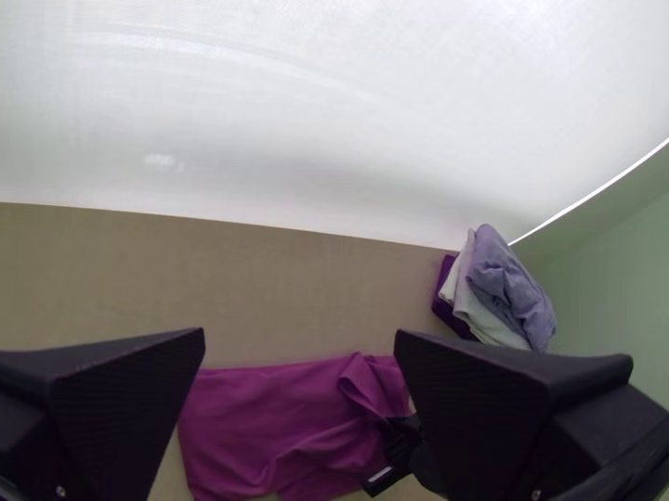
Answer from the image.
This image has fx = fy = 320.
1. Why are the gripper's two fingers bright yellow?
They aren't yellow; they're black.
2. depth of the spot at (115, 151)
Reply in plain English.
Its depth is about 33.7 cm.
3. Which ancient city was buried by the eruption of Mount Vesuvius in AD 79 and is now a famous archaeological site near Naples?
The city was Pompeii.
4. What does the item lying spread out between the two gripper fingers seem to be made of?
It seems to be made of soft, thin fabric.
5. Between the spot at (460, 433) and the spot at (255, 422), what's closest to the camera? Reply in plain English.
The nearer one is the spot at (460, 433).
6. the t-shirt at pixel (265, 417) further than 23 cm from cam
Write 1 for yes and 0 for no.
1
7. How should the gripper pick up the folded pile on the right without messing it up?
Grip the whole pile gently from its sides and keep it level so the folded layers stay together.
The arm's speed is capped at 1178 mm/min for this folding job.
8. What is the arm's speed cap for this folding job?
The arm's speed is capped at 1178 mm/min.
